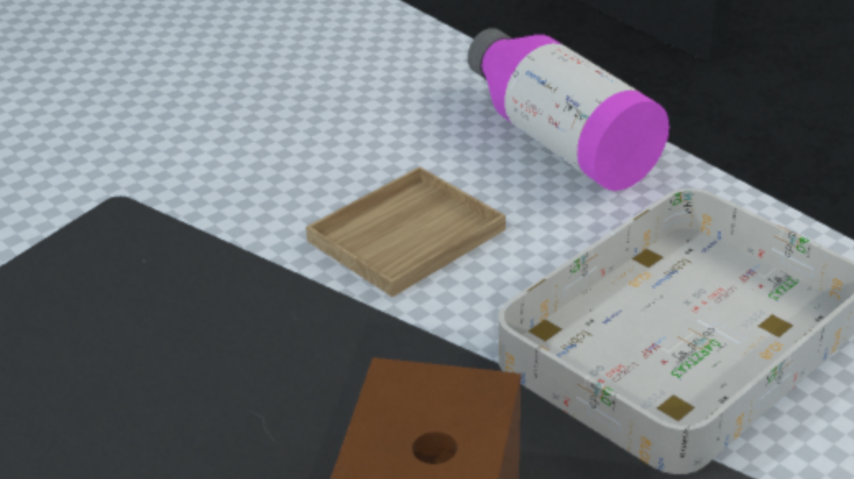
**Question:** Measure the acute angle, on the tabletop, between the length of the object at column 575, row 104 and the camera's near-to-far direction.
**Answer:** 33°

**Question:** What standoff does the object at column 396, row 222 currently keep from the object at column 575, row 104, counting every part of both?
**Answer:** 0.056 m

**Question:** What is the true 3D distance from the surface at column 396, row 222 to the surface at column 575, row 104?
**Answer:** 0.119 m

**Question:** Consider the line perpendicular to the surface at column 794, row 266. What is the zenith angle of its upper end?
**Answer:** 89°

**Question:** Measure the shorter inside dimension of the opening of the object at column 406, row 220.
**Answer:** 0.065 m

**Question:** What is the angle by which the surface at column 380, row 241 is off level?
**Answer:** 0°

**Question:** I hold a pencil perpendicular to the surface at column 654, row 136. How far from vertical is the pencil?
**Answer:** 90°

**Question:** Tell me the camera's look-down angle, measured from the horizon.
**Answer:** 36°

